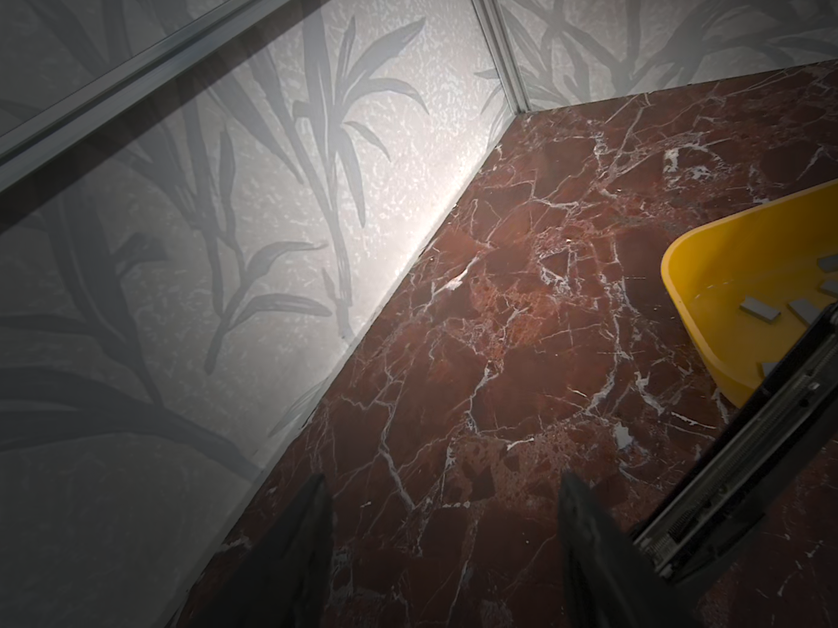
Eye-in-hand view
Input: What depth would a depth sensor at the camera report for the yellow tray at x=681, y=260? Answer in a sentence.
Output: The distance from the camera to the yellow tray at x=681, y=260 is 380 millimetres.
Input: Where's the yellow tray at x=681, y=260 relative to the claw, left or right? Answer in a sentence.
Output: Relative to the end effector, the yellow tray at x=681, y=260 falls on the right.
